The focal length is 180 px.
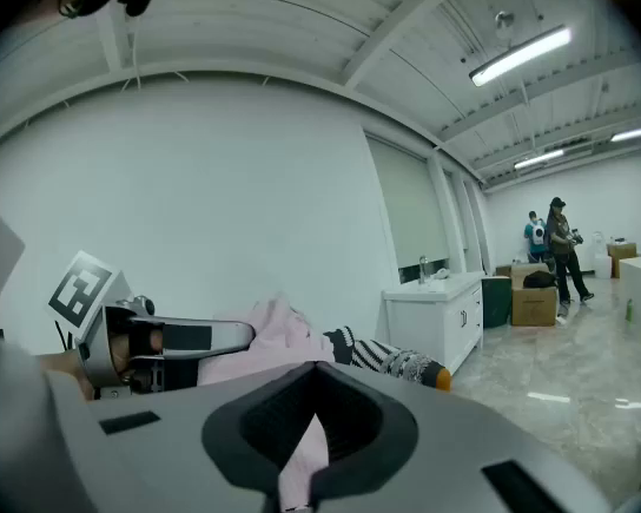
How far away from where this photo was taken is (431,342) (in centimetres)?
97.4

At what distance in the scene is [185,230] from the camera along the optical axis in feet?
2.768

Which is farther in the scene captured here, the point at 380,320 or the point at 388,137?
the point at 388,137

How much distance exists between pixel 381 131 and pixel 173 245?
91.76 inches

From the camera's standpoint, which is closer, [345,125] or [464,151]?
[345,125]

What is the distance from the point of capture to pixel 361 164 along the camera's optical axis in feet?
4.866

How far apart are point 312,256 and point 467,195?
3.353 metres

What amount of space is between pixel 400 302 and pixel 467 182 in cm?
353.3

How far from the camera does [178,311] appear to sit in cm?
76.0

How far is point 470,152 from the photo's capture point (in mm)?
2510

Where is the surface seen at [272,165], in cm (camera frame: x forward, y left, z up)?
(112.8, 31.9, 61.6)

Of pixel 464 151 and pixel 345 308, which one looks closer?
pixel 345 308

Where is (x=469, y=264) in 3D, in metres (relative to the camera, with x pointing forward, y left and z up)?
(2.607, -2.631, -0.096)

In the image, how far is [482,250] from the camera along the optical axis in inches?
109.26

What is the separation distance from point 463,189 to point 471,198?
49.8 centimetres

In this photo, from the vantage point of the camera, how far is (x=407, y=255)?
1.782 m

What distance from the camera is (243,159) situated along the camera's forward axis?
1.049 m

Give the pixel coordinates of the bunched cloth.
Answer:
(270, 339)
